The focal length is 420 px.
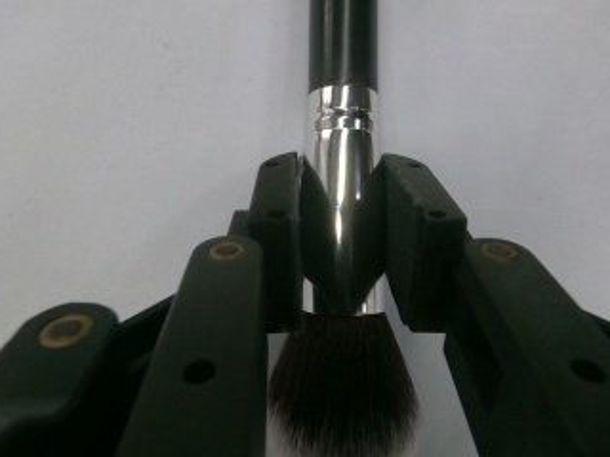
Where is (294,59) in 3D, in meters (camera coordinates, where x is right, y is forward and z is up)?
(-0.003, 0.110, 0.045)

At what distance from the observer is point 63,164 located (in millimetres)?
110

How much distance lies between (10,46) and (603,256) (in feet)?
0.55

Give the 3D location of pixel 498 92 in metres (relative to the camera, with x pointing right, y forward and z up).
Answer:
(0.052, 0.109, 0.037)

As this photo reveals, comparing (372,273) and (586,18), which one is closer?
(372,273)

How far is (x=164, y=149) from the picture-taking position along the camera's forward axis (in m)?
0.11

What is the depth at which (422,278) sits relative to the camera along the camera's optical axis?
0.246 ft

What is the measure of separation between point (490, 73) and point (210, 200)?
8.2 cm

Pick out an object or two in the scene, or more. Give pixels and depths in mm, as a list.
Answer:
- makeup brush (344, 58): 90 mm

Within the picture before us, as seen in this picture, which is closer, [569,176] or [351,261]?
[351,261]

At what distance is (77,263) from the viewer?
109 mm

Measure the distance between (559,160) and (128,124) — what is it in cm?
11.5

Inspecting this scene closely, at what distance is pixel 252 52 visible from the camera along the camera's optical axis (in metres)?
0.11

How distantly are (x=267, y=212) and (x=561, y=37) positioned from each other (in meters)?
0.10

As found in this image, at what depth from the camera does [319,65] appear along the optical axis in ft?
0.30

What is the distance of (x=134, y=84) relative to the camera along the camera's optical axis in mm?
110

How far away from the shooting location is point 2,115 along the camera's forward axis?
0.11 m

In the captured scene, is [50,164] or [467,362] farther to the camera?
[50,164]
